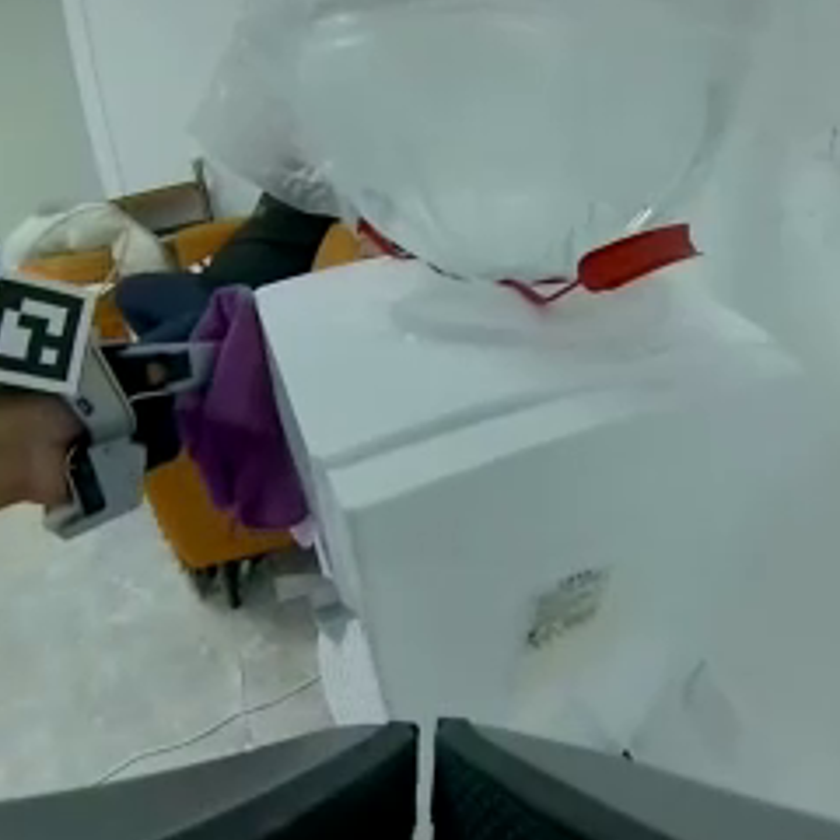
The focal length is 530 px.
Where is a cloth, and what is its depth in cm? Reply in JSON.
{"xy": [232, 428], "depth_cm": 37.2}
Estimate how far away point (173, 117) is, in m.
2.21
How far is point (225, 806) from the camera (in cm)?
6.7
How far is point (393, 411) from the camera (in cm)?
23.1
